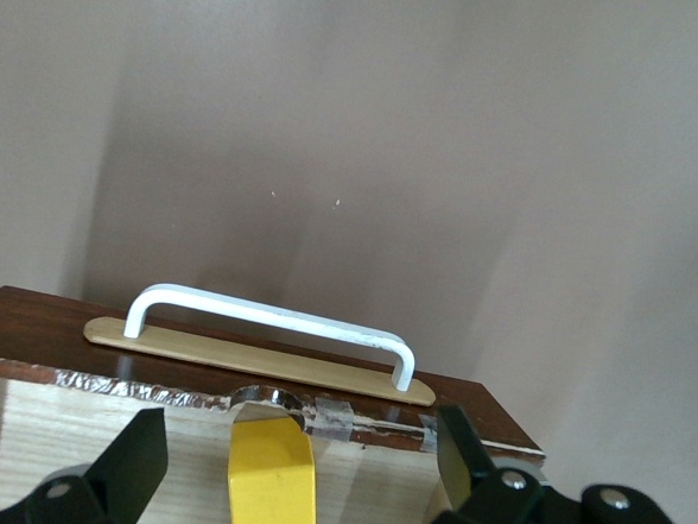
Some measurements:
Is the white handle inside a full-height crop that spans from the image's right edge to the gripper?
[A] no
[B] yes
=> A
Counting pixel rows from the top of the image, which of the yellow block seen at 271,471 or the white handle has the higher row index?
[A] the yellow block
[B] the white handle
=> A
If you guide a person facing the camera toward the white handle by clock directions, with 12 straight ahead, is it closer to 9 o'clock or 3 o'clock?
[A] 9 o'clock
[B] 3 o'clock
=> B
